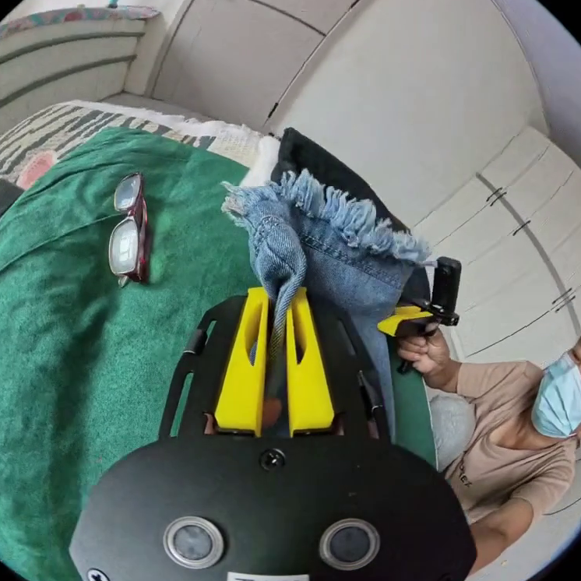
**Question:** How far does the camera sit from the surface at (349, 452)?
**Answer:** About 4.8 centimeters from the camera.

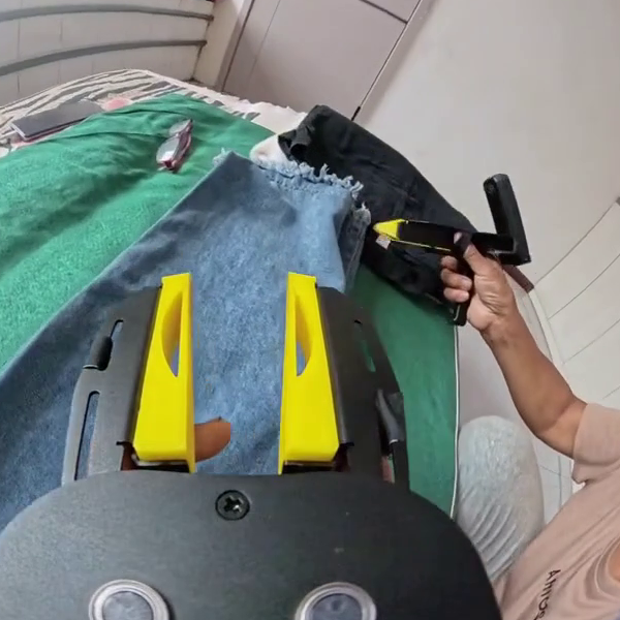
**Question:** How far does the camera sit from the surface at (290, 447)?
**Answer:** About 6.8 centimeters from the camera.

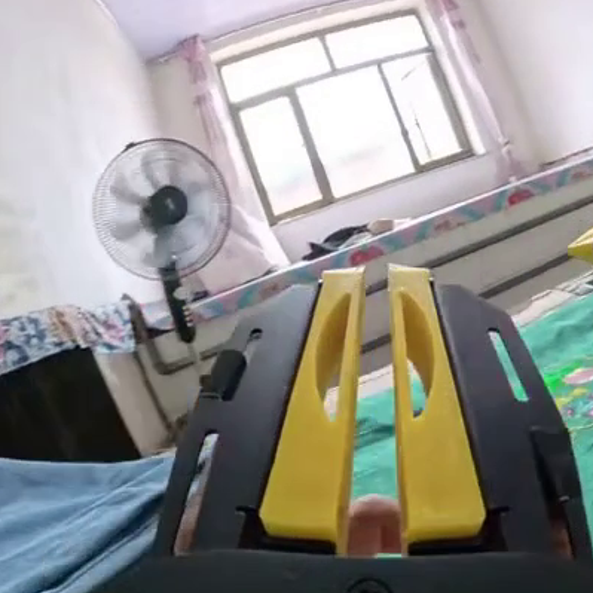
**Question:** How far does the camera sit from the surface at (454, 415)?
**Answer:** About 7.6 centimeters from the camera.

